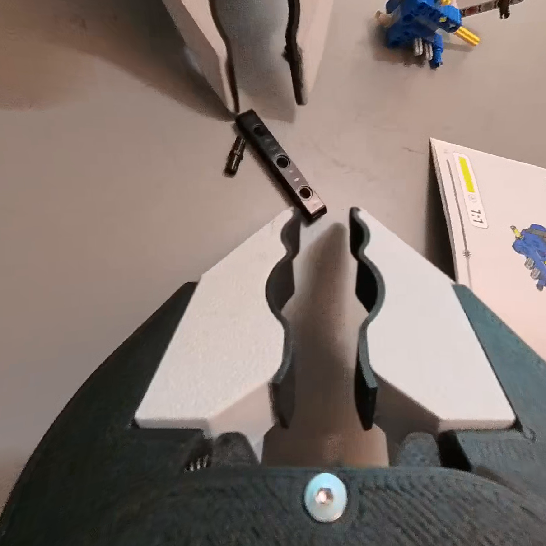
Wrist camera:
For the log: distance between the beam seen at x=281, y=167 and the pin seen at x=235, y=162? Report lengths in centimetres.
Around 2.0 cm, point to point.
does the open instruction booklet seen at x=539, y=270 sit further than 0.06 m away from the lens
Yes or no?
Yes.
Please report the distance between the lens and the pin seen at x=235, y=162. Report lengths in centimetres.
It's about 14.9 cm away.
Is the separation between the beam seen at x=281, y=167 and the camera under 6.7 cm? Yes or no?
No.
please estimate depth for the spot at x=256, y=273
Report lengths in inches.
I'd estimate 3.9 in.
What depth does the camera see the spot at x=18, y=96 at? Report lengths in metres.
About 0.146 m from the camera.
